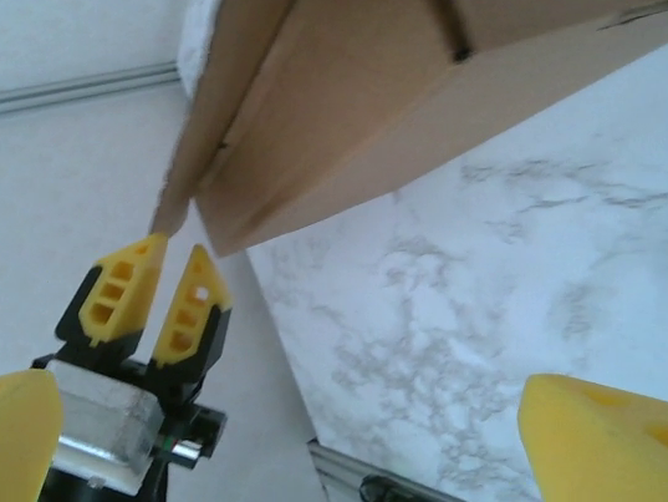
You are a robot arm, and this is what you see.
What's the camera's distance to the box seen at (x=387, y=67) (cm)? Digits only.
Answer:
12.9
To get the tool pointing straight at the box seen at (x=387, y=67), which way do I go and by how much (cm)?
Answer:
2.5 to the right; 5.1 up
